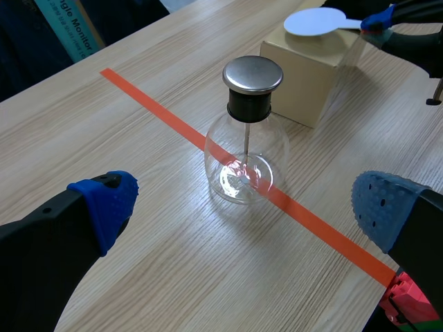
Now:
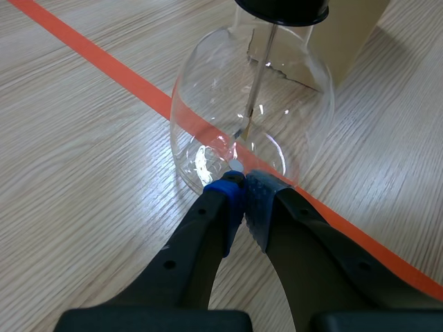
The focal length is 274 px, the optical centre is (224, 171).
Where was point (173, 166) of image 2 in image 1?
[207, 181]
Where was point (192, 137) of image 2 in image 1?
[218, 163]
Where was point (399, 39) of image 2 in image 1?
[375, 78]
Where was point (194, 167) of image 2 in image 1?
[219, 181]
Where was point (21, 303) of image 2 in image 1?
[135, 249]
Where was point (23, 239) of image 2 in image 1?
[132, 220]
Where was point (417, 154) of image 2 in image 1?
[367, 168]
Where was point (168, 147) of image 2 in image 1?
[204, 170]
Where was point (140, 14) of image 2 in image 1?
[186, 78]
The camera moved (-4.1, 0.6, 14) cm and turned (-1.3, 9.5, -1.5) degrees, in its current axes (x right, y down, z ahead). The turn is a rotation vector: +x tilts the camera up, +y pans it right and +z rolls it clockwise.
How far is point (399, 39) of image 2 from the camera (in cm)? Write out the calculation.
Match in image 1: (375, 78)
Lens distortion: small
Corrected for the turn = (375, 78) rotated by (1.3, -9.5, 1.5) degrees = (323, 81)
Parallax in x = 323 - 399 = -76 px
Pixels from centre = 323 - 224 = 99 px
Depth = (focal length * move right - pixels from centre * move ahead) / parallax = (274 * (-4.1) - 99 * 14) / (-76) = (-1123.4 - 1386) / (-76) = -2509.4 / (-76) = 33.0 cm
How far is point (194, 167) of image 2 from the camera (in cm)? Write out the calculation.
Match in image 1: (219, 181)
Lens distortion: small
Corrected for the turn = (219, 181) rotated by (1.3, -9.5, 1.5) degrees = (173, 174)
Parallax in x = 173 - 194 = -21 px
Pixels from centre = 173 - 224 = -51 px
Depth = (focal length * move right - pixels from centre * move ahead) / parallax = (274 * (-4.1) - (-51) * 14) / (-21) = (-1123.4 - (-714)) / (-21) = -409.4 / (-21) = 19.5 cm
